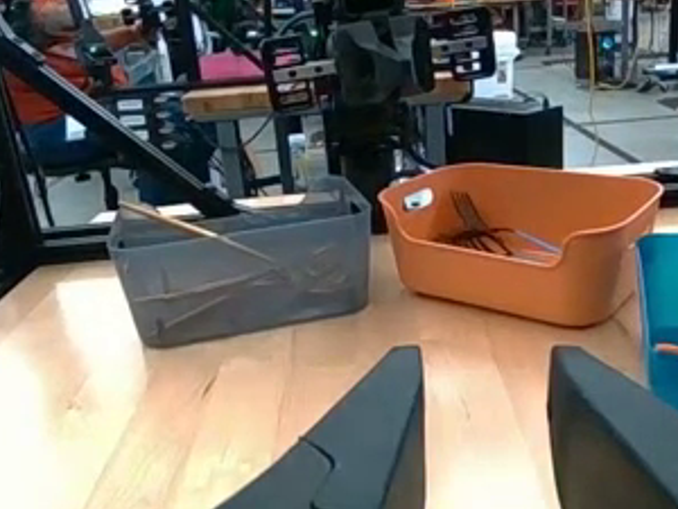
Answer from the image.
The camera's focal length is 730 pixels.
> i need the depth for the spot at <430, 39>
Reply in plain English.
That's 561mm.
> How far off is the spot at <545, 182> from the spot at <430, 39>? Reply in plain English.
Approximately 159mm.
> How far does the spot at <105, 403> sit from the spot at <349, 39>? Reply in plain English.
Roughly 304mm.
